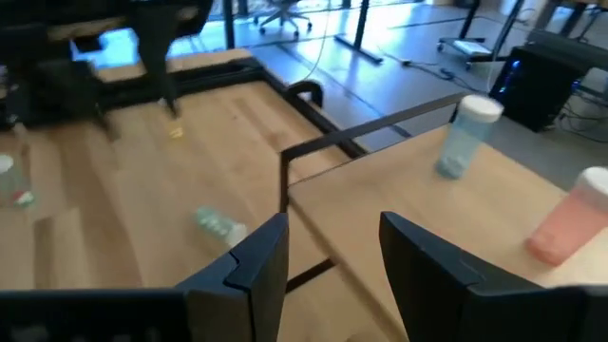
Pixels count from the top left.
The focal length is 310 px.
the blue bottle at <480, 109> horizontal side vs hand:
right
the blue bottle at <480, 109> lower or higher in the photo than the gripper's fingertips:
higher
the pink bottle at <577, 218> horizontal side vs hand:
right
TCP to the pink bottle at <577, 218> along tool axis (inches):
2
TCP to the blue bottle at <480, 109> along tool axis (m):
0.12
